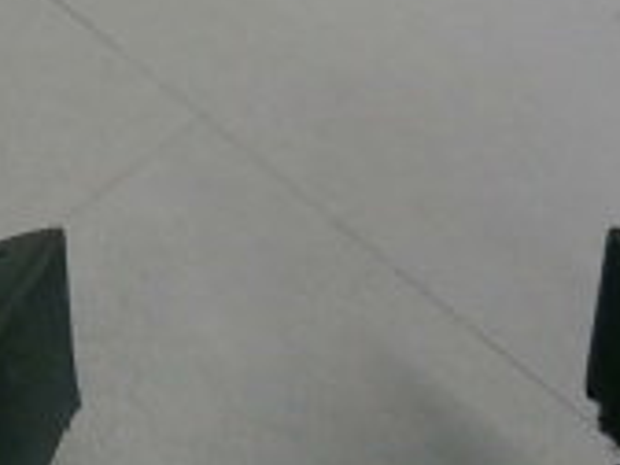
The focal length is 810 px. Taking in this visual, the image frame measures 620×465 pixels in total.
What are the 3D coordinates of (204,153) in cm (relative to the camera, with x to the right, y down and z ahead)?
(-2.1, -1.6, 15.9)

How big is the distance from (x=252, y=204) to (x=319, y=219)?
0.043ft

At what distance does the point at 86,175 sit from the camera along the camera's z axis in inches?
6.07

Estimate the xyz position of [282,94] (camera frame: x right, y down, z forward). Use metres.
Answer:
(-0.006, -0.029, 0.169)

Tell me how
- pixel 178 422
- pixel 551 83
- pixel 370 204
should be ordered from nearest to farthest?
pixel 178 422 → pixel 370 204 → pixel 551 83

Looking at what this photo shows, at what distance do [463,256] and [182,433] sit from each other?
0.060m

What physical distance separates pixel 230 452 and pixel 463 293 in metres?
0.051

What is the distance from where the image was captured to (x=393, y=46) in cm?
17.8

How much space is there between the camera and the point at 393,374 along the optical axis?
137 millimetres

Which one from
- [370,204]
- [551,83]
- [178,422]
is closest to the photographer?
[178,422]

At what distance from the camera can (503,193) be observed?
0.159m

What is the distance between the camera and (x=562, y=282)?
5.89 inches

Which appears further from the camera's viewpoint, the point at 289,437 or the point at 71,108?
the point at 71,108

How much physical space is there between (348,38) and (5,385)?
0.405 ft

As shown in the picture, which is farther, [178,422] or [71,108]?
[71,108]

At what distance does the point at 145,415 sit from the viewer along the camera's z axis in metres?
0.130

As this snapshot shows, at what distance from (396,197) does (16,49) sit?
8.8 centimetres

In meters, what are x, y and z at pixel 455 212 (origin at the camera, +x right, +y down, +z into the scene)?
(0.028, -0.004, 0.156)

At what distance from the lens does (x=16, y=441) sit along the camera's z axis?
79 mm

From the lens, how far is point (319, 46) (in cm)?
17.7

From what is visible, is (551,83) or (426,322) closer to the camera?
(426,322)

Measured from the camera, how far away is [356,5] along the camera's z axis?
18.4 centimetres

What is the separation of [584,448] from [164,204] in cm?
8.5
